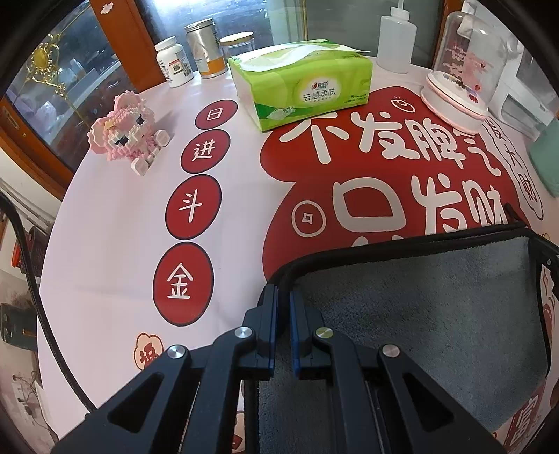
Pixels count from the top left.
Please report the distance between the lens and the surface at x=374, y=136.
That's 184 millimeters.
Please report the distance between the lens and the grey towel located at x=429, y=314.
That's 104 millimeters.
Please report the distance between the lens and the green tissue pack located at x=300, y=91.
That's 166 millimeters.
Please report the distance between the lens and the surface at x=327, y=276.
That's 128 millimeters.
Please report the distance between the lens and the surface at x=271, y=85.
That's 152 millimeters.
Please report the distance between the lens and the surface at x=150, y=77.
That's 313 millimeters.
